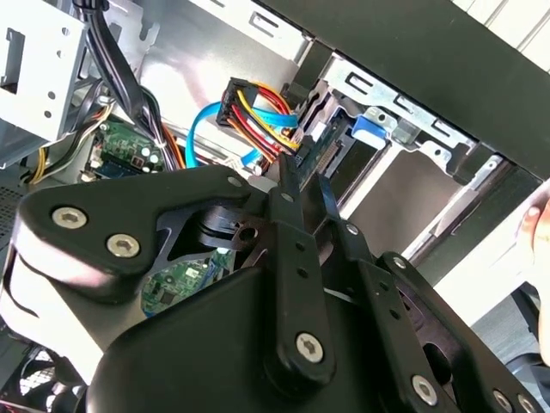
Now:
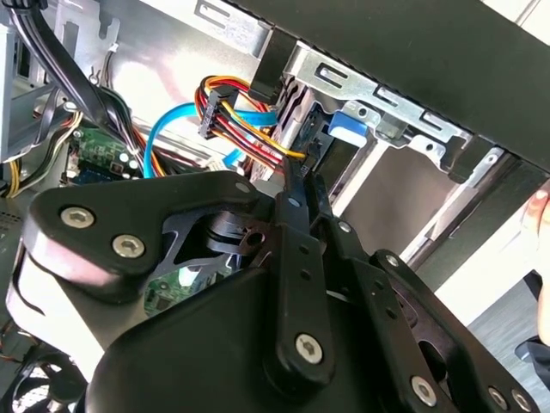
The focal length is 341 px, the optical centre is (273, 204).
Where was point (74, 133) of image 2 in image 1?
[100, 126]
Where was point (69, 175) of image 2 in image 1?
[93, 165]
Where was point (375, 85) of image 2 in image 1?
[396, 94]
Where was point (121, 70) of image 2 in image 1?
[149, 70]
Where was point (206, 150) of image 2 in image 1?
[222, 150]
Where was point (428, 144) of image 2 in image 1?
[436, 149]
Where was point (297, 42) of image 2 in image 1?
[332, 53]
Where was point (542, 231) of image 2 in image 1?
[537, 246]
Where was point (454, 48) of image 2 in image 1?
[464, 66]
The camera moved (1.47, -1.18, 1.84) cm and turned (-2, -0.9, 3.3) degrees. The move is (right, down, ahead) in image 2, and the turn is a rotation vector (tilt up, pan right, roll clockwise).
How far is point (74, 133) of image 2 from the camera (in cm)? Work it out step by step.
Same point in image 1: (100, 126)
Lens distortion: small
With the camera's turn undone = (100, 126) rotated by (2, 0.9, -3.3) degrees = (101, 124)
Parallax in x = 101 - 74 = 27 px
Pixels from centre = 101 - 273 = -172 px
Depth = (focal length * move right - pixels from centre * move ahead) / parallax = (341 * 1.47 - (-172) * 1.84) / 27 = (501.27 - (-316.48)) / 27 = 817.75 / 27 = 30.3 cm
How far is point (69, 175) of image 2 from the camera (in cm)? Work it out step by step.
Same point in image 1: (93, 165)
Lens distortion: small
With the camera's turn undone = (93, 165) rotated by (2, 0.9, -3.3) degrees = (97, 164)
Parallax in x = 97 - 69 = 28 px
Pixels from centre = 97 - 273 = -176 px
Depth = (focal length * move right - pixels from centre * move ahead) / parallax = (341 * 1.47 - (-176) * 1.84) / 28 = (501.27 - (-323.84)) / 28 = 825.11 / 28 = 29.5 cm
